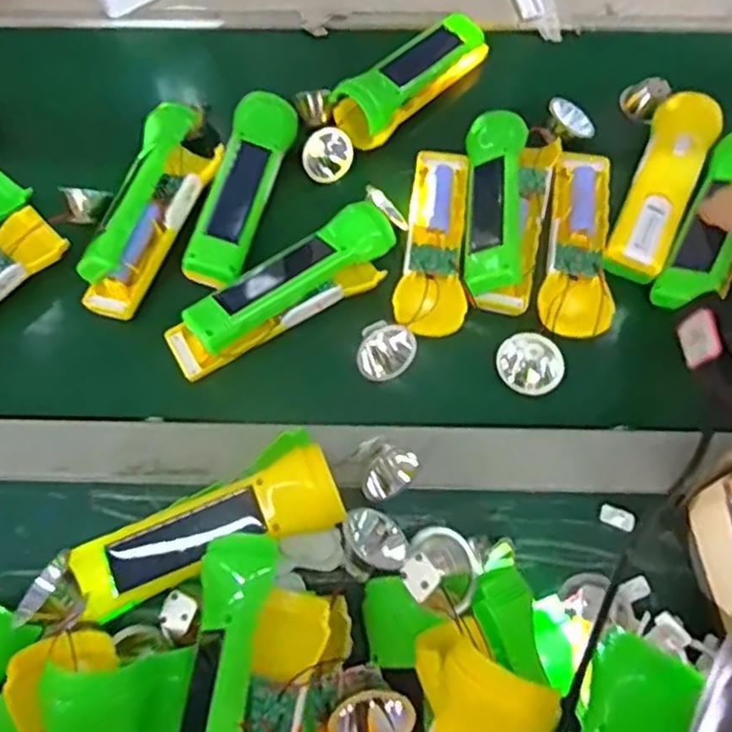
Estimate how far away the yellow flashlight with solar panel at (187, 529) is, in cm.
41.7
